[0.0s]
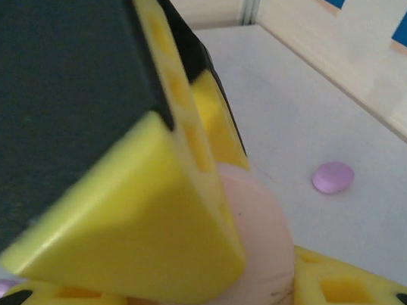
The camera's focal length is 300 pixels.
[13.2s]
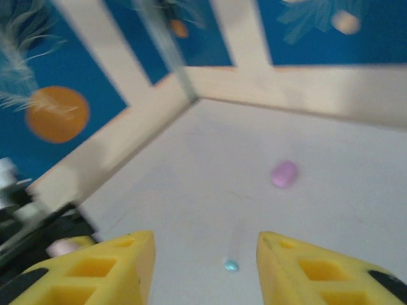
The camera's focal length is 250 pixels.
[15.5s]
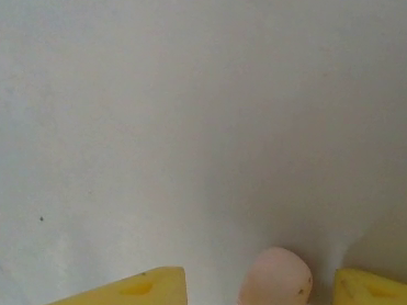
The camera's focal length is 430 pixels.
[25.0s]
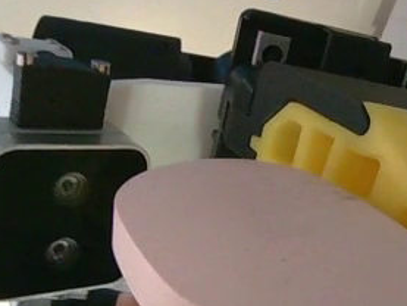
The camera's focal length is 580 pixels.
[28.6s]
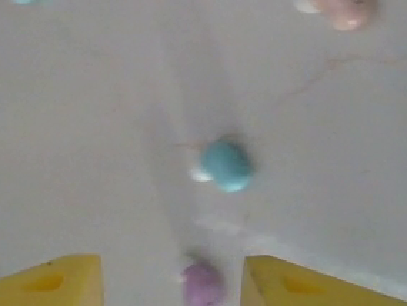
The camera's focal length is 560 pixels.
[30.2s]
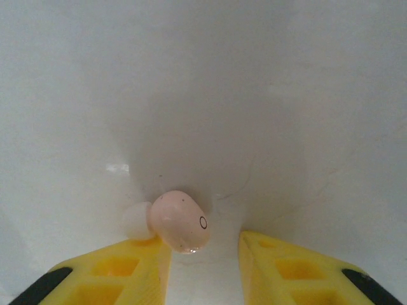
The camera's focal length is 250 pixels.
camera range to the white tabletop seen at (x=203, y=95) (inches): 2.7
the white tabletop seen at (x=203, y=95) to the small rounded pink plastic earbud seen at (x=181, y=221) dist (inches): 1.5
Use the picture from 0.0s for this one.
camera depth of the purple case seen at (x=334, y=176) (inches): 16.1
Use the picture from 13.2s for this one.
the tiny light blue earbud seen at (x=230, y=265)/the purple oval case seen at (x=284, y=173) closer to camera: tiny light blue earbud
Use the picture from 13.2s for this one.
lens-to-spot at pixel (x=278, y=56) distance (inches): 24.0
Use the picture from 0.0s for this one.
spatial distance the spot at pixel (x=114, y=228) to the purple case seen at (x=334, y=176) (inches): 16.2
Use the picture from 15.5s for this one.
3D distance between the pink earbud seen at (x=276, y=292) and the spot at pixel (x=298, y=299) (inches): 0.2
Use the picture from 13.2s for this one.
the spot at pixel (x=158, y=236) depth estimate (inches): 21.7
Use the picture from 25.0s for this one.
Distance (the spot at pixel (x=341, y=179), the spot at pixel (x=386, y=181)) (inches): 0.5
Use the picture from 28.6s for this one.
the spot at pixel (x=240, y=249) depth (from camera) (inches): 9.8
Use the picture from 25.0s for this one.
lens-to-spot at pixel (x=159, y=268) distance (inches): 2.9
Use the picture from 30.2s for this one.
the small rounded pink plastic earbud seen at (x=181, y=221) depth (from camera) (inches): 3.0
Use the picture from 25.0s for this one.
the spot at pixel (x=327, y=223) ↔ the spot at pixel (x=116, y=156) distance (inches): 2.6
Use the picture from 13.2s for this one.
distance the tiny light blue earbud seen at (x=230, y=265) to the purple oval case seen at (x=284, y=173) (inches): 8.1
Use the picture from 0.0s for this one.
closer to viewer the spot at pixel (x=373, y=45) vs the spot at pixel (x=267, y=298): spot at pixel (x=267, y=298)
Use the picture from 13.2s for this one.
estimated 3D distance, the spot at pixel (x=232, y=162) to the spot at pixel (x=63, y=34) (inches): 22.6
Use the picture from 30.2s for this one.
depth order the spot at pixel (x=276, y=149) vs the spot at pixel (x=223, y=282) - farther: spot at pixel (x=223, y=282)
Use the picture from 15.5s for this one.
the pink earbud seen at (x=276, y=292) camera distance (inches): 3.4
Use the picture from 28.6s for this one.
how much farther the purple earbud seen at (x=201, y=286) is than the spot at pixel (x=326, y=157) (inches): 1.6
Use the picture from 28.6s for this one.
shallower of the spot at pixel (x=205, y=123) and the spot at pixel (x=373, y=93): spot at pixel (x=373, y=93)
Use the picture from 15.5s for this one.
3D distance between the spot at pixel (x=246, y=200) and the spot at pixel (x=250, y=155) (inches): 0.5
